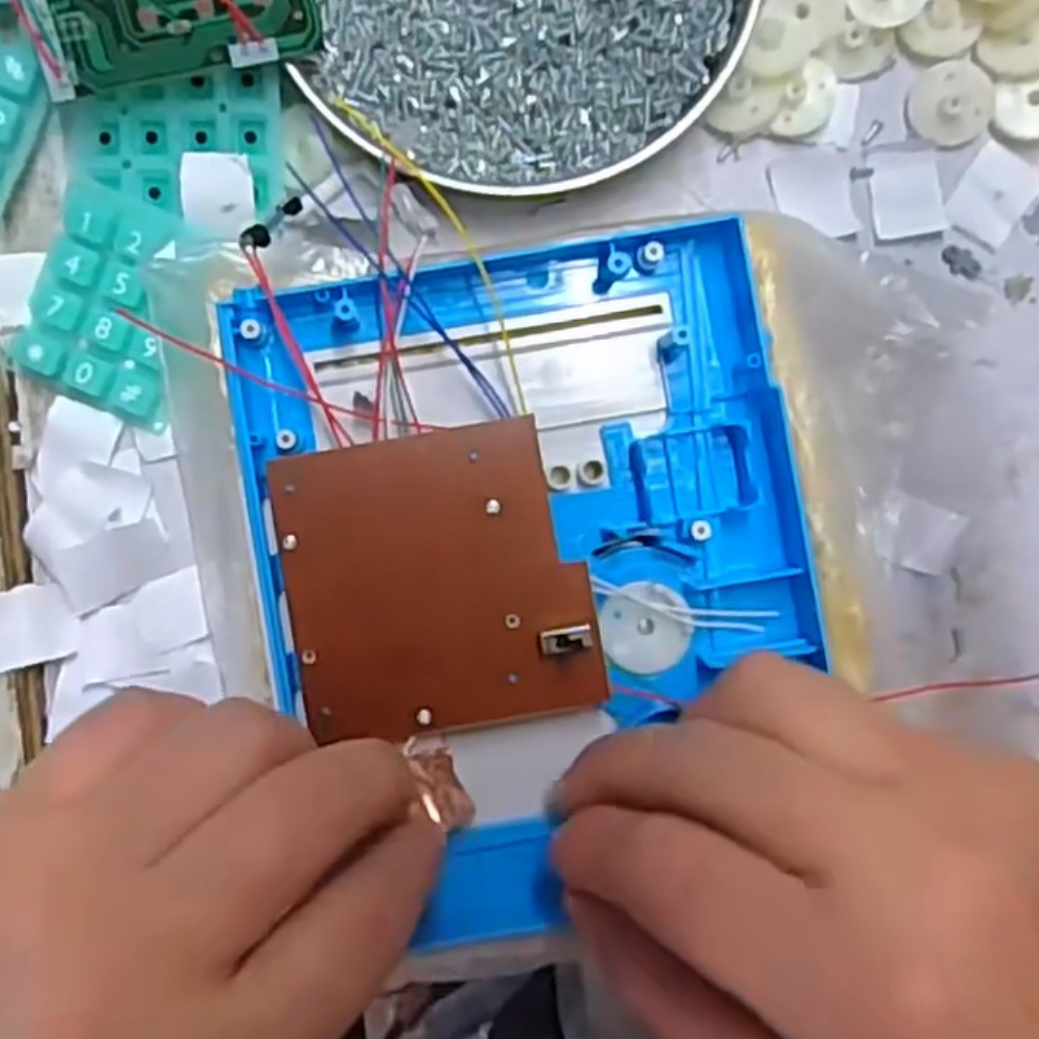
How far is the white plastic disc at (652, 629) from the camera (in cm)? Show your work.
Edges: (599, 628), (694, 628)
Physical size: about 2.4 cm
Apparent size = 694 - 599 = 95 px
Focal length: about 990 px
Depth = focal length * physical size / apparent size = 990 * 2.4 / 95 = 25.0 cm
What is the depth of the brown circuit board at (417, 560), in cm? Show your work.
Edges: (413, 433), (466, 732)
Physical size: about 7.5 cm
Apparent size = sqrt((466 - 413)^2 + (732 - 433)^2) = 304 px
Depth = focal length * physical size / apparent size = 990 * 7.5 / 304 = 24.4 cm
